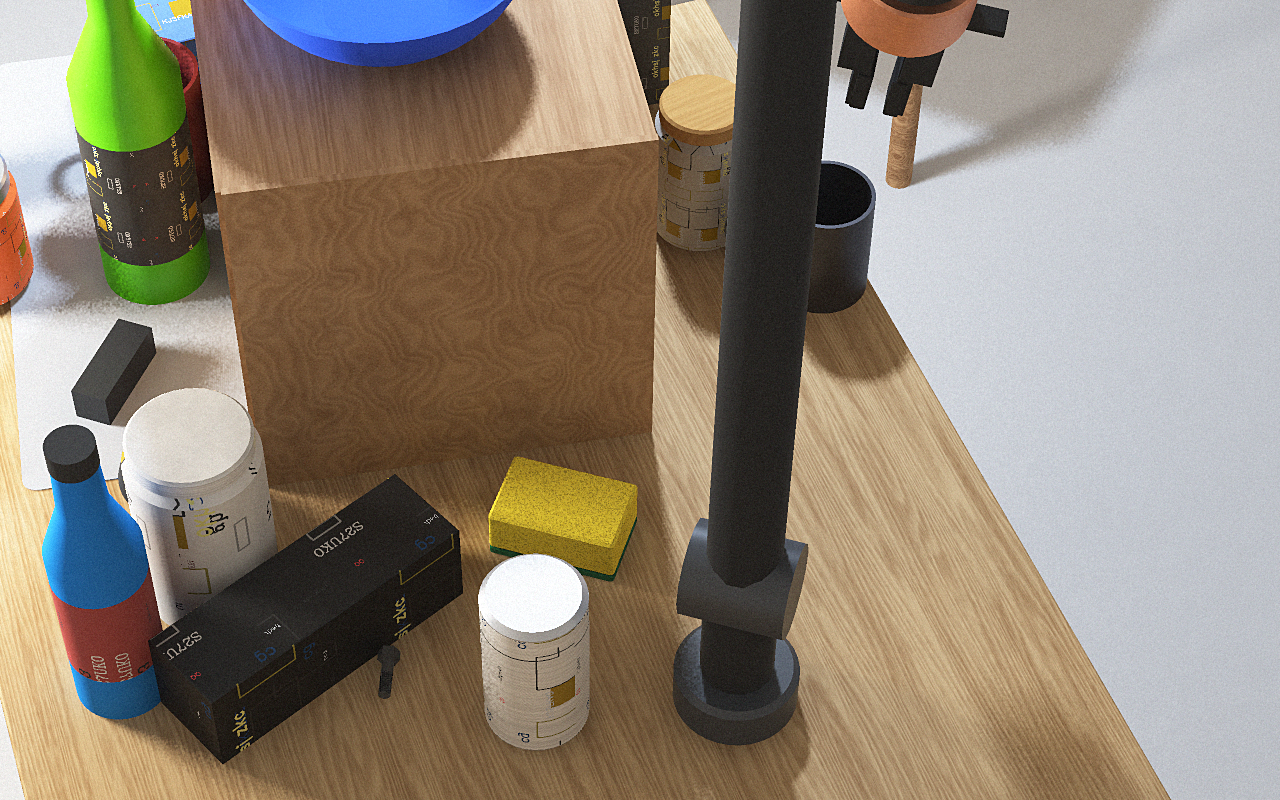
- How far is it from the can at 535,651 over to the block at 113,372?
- 43 cm.
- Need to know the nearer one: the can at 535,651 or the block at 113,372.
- The can.
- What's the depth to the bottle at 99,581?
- 155 cm.
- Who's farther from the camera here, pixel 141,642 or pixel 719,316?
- Pixel 719,316.
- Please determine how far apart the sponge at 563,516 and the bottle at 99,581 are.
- 32 cm.
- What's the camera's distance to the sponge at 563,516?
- 172 cm.
